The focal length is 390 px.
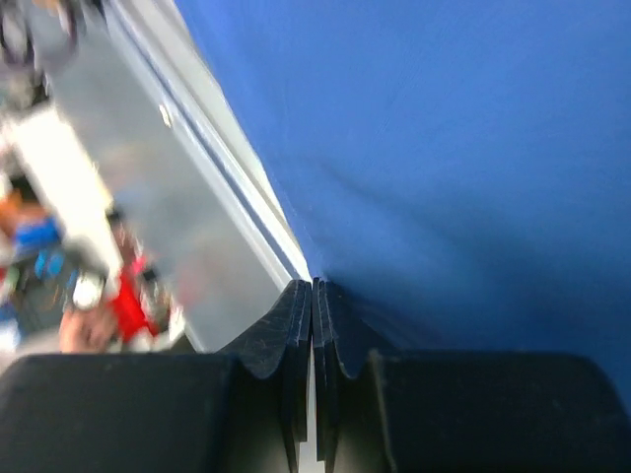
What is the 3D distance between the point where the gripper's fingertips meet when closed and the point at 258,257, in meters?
0.082

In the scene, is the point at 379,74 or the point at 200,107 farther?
the point at 200,107

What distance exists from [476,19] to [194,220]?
258 mm

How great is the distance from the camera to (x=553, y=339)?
0.290 ft

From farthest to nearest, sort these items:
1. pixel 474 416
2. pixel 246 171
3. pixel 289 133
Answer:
pixel 246 171 → pixel 289 133 → pixel 474 416

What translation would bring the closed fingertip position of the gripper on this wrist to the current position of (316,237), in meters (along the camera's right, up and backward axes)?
(0.004, 0.018, -0.002)

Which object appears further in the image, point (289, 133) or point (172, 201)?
point (172, 201)

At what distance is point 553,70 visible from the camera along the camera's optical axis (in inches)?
2.67

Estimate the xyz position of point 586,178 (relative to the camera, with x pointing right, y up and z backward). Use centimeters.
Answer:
(5.0, 1.0, -7.0)

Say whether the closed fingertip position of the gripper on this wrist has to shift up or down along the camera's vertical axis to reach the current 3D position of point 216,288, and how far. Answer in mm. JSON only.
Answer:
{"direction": "down", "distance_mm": 27}

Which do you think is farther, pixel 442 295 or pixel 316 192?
pixel 316 192

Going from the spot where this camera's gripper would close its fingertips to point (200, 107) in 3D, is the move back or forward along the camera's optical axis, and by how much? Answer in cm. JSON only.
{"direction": "forward", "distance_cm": 4.7}

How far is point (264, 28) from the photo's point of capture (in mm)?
125

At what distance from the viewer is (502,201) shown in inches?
3.30

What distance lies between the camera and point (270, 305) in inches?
9.69

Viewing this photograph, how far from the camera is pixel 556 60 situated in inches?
2.63

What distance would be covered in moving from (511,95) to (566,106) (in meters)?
0.010

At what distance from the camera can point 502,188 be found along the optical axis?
3.26 inches

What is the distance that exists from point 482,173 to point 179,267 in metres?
0.389

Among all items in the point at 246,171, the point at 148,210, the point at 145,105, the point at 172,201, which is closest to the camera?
the point at 246,171

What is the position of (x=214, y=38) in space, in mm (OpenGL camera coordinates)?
(-39, 77, -150)

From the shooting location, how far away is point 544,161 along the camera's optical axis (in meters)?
0.074

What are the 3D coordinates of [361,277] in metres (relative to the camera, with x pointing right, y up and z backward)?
(0.017, -0.015, -0.139)

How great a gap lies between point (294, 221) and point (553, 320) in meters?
0.101

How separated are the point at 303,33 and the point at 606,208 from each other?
3.50 inches

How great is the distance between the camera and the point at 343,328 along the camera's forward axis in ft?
0.304
